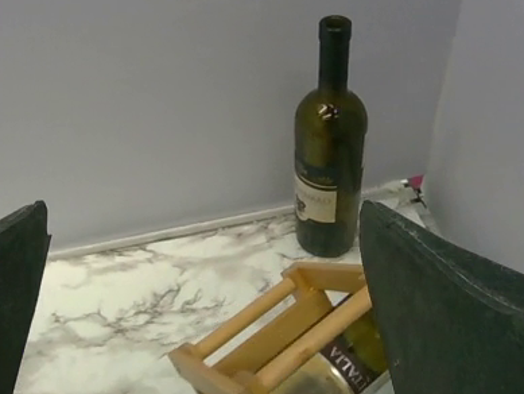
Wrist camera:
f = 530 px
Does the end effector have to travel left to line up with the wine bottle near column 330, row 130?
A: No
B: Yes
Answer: A
